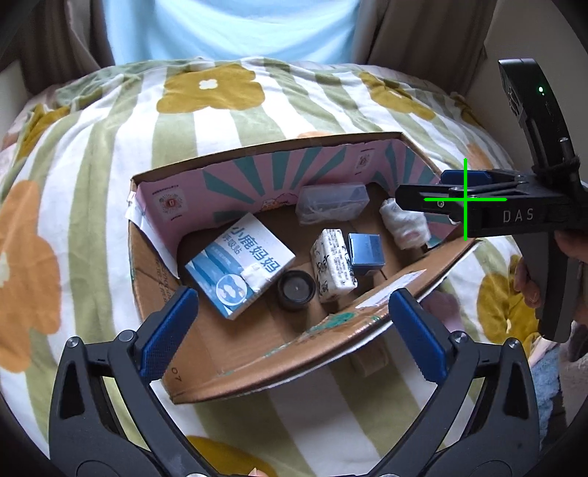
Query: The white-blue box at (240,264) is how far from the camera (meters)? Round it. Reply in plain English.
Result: 0.20 metres, roughly.
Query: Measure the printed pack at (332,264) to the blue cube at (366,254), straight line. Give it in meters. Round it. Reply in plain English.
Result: Close to 0.05 metres.
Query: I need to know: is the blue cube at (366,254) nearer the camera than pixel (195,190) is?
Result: Nope.
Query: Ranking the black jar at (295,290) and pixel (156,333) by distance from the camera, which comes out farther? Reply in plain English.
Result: The more distant is the black jar at (295,290).
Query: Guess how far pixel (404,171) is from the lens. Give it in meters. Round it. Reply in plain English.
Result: Pixel (404,171) sits about 0.28 metres away.
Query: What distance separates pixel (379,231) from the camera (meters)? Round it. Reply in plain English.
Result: 0.28 metres.
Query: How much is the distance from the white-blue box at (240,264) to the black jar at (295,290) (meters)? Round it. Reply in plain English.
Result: Close to 0.06 metres.
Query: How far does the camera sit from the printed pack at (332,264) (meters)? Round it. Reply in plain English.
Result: It's about 0.20 metres away.
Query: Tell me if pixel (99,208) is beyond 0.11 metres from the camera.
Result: Yep.
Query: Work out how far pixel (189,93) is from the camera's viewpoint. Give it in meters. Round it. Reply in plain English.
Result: It's about 0.40 metres away.
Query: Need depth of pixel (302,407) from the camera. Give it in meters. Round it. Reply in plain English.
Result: Looks like 0.17 metres.
